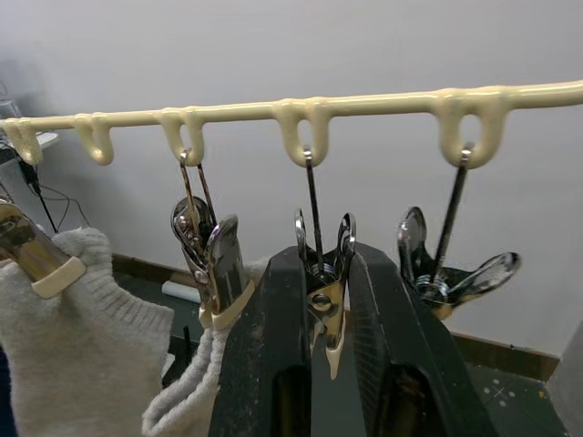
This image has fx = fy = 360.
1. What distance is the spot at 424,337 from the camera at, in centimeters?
6.5 cm
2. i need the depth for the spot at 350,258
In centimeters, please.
9.7 cm
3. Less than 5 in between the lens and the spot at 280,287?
yes
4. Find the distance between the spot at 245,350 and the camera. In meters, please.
0.065 m
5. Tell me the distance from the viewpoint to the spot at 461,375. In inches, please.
2.4 in
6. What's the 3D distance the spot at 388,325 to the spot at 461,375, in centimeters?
1.5 cm
